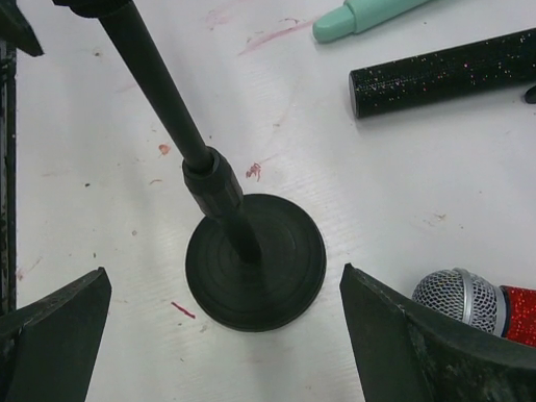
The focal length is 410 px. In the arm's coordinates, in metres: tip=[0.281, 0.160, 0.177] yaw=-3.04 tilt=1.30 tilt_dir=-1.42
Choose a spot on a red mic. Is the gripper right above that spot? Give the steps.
Red mic: pixel (533, 318)
Spot straight below the gripper: (275, 345)
Error right in the image ≈ 0.155 m
Error up in the image ≈ 0.003 m
Image right, in the arm's axes = (cos(yaw), sin(yaw)) = (cos(-3.04), sin(-3.04)) = (-0.995, -0.101)
Image up, in the arm's axes = (-sin(yaw), cos(yaw)) = (0.101, -0.995)
Move = error right * image right + error up * image up = 0.155 * (-0.995, -0.101) + 0.003 * (0.101, -0.995) = (-0.154, -0.019) m
New position = tip + move = (0.281, 0.160) + (-0.154, -0.019) = (0.127, 0.141) m
Distance to move = sqrt((-0.154)^2 + (-0.019)^2) = 0.155 m
Lined up (within 0.02 m)? 0.155 >= 0.02, so no
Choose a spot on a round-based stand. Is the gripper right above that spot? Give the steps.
Round-based stand: pixel (262, 296)
Spot straight below the gripper: (275, 345)
Error right in the image ≈ -0.007 m
Error up in the image ≈ 0.035 m
Image right, in the arm's axes = (cos(yaw), sin(yaw)) = (cos(-3.04), sin(-3.04)) = (-0.995, -0.101)
Image up, in the arm's axes = (-sin(yaw), cos(yaw)) = (0.101, -0.995)
Move = error right * image right + error up * image up = -0.007 * (-0.995, -0.101) + 0.035 * (0.101, -0.995) = (0.011, -0.034) m
New position = tip + move = (0.281, 0.160) + (0.011, -0.034) = (0.292, 0.126) m
Distance to move = sqrt(0.011^2 + (-0.034)^2) = 0.036 m
Lined up (within 0.02 m)? 0.036 >= 0.02, so no
